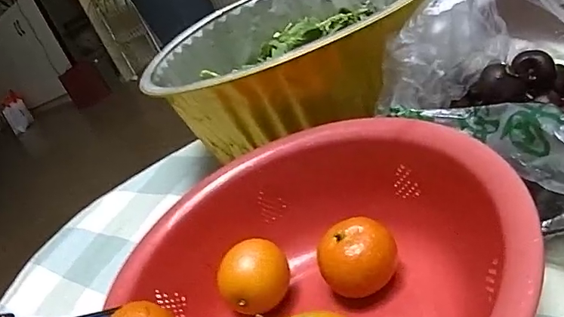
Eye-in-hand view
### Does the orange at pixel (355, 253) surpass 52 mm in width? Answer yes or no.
no

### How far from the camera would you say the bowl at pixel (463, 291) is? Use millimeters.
It's 199 mm away.

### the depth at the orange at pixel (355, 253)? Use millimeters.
215 mm.

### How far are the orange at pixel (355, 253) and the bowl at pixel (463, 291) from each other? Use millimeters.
Looks like 53 mm.

